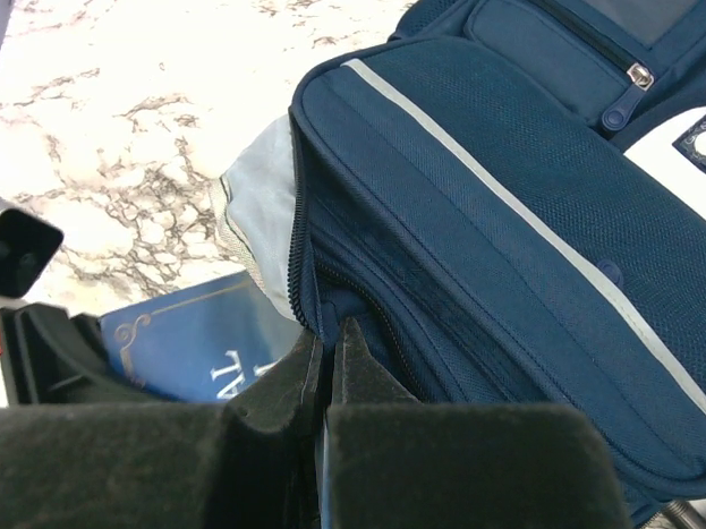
Okay, the surface at (487,309) versus the surface at (59,135): which one's closer to the camera?
A) the surface at (487,309) B) the surface at (59,135)
=> A) the surface at (487,309)
Estimate depth: the surface at (115,25).
A) 75.0 cm B) 52.7 cm
=> B) 52.7 cm
Is the surface at (392,27) or the surface at (592,16) the nearer one?
A) the surface at (392,27) B) the surface at (592,16)
=> B) the surface at (592,16)
